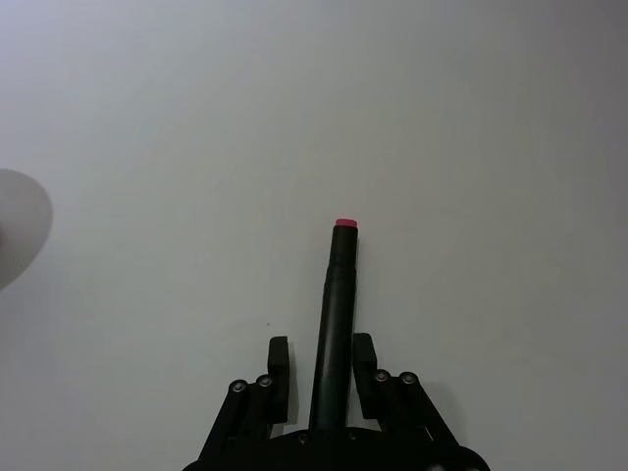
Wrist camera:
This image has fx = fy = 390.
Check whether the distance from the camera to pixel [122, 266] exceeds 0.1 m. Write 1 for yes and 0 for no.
1
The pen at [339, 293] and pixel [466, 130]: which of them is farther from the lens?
Pixel [466, 130]
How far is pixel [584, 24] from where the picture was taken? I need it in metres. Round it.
~0.27 m
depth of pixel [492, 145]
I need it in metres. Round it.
~0.22 m
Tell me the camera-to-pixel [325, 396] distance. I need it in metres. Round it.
~0.15 m
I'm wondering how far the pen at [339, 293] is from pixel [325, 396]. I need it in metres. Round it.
~0.04 m
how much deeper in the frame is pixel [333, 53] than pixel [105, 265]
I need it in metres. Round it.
~0.07 m
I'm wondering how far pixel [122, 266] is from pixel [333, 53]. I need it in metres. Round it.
~0.17 m
